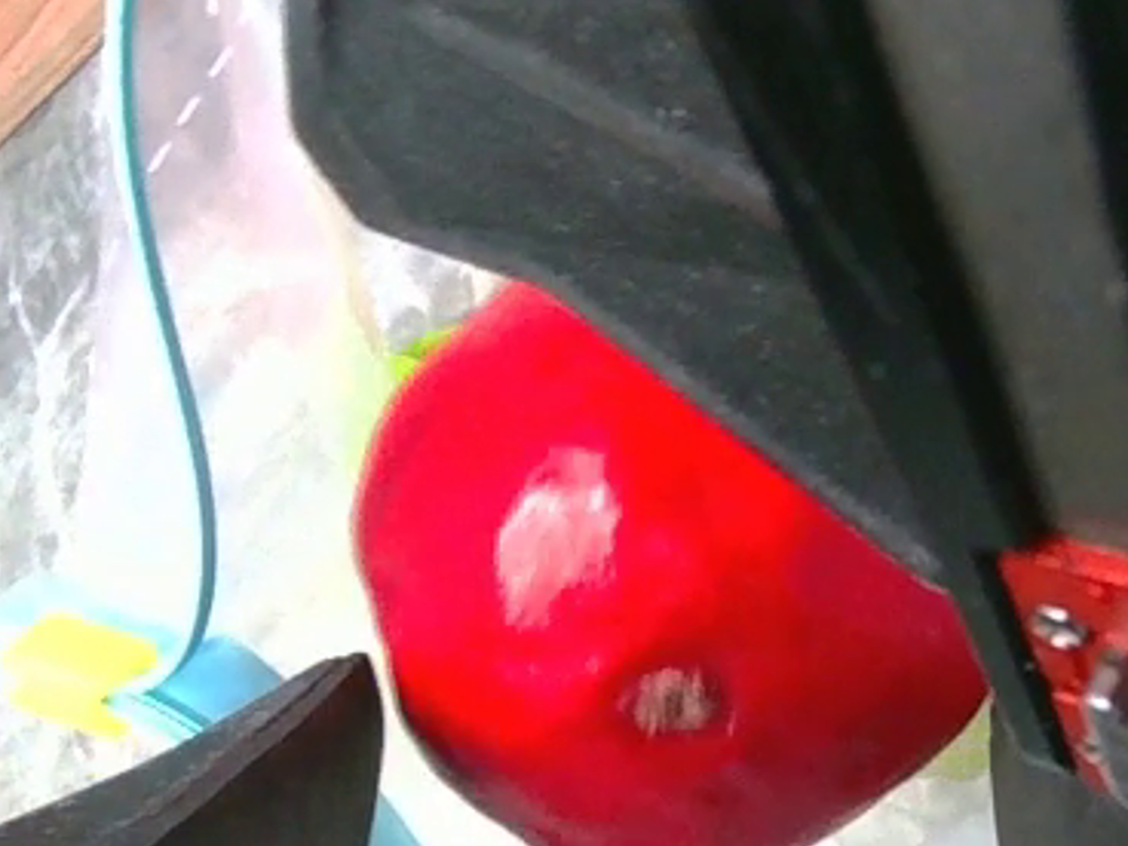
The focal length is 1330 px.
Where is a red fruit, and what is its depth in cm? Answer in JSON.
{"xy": [660, 602], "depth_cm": 12.5}
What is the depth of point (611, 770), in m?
0.132
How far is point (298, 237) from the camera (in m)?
0.382
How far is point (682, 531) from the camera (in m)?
0.124
